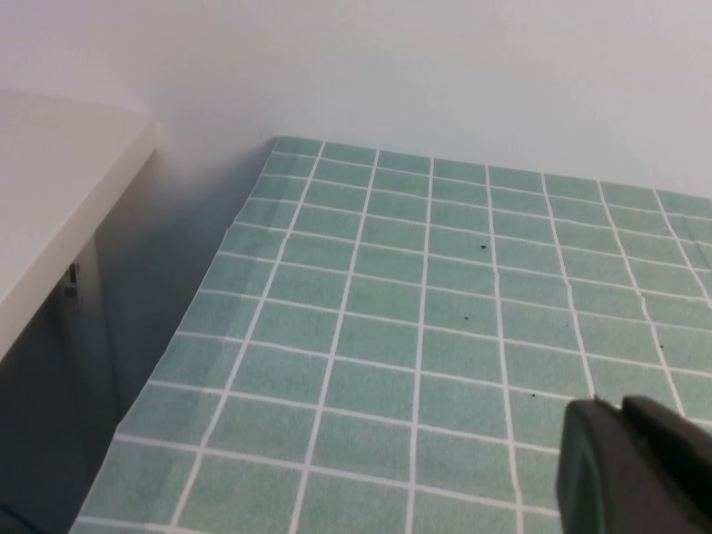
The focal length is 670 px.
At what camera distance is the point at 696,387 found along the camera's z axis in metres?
0.361

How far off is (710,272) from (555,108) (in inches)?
6.57

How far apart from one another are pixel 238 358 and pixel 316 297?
0.216 ft

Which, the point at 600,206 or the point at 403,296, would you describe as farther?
the point at 600,206

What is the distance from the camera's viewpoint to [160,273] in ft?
2.104

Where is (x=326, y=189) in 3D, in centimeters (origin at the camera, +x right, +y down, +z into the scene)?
(-1.8, -6.3, 48.8)

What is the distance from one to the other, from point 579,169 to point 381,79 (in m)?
0.176

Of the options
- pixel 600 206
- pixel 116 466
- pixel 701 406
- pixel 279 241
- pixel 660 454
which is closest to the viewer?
pixel 660 454

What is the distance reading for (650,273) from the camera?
440 mm

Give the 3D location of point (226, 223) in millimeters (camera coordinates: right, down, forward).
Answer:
(-112, -47, 603)

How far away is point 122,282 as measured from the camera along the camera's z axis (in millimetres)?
651

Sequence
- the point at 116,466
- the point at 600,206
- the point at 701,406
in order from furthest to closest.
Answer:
1. the point at 600,206
2. the point at 701,406
3. the point at 116,466

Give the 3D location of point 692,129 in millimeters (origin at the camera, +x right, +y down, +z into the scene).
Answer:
(263, -113, 523)

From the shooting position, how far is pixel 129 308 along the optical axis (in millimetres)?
671

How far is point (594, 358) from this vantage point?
37.3 centimetres

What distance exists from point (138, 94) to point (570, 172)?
351 millimetres

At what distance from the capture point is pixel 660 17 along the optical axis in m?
0.476

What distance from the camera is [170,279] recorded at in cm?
64.6

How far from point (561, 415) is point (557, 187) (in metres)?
0.241

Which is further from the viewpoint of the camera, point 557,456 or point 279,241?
point 279,241

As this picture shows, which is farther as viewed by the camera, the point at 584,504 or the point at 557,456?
the point at 557,456

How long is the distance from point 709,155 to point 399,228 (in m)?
0.269

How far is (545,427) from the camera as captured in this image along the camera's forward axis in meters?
0.327
